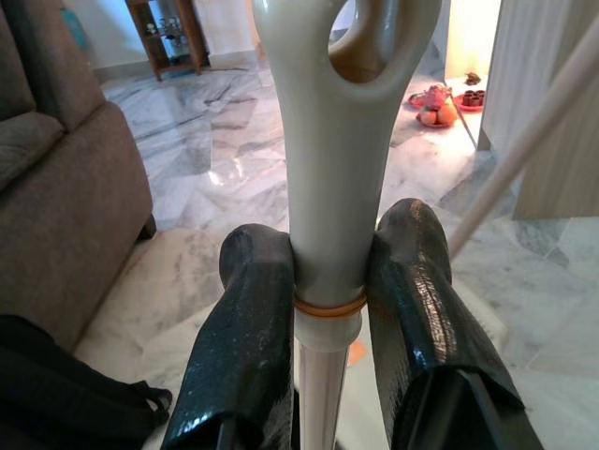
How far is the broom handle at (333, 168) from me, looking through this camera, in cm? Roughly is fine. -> 7
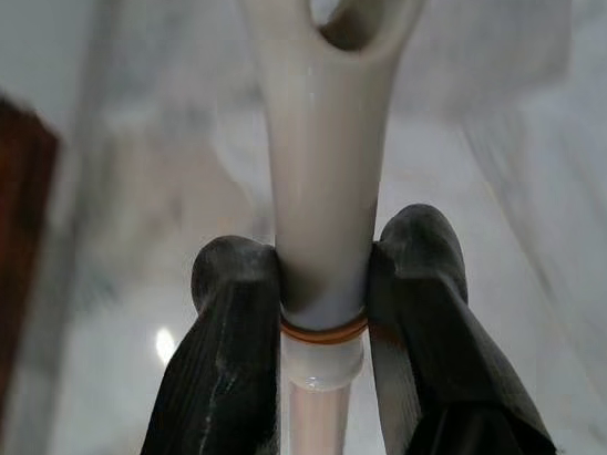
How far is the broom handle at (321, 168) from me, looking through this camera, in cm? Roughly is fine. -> 8
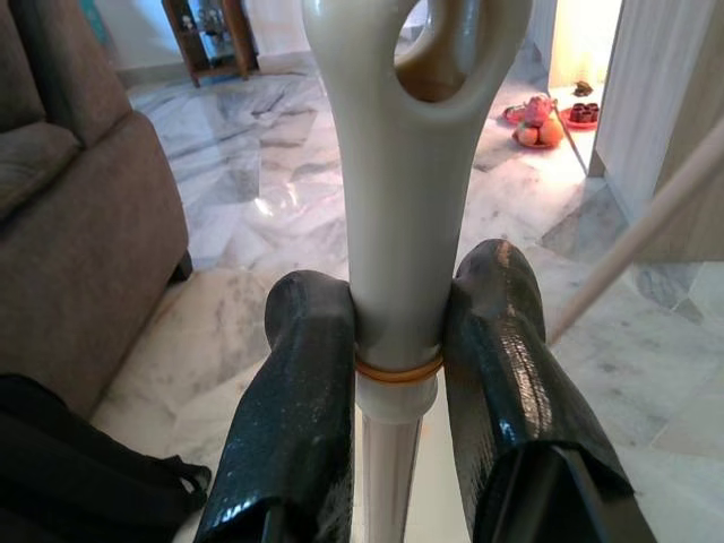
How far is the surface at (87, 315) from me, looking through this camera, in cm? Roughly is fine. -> 85
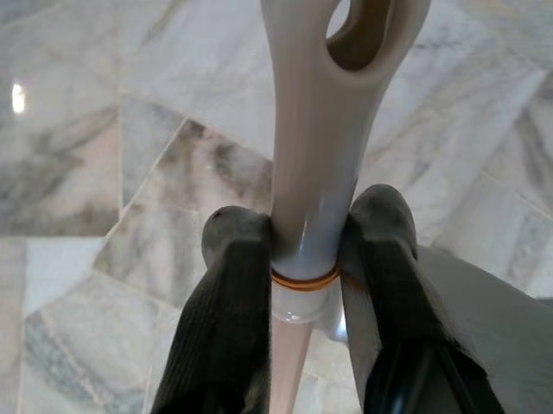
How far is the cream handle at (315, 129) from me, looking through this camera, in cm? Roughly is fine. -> 7
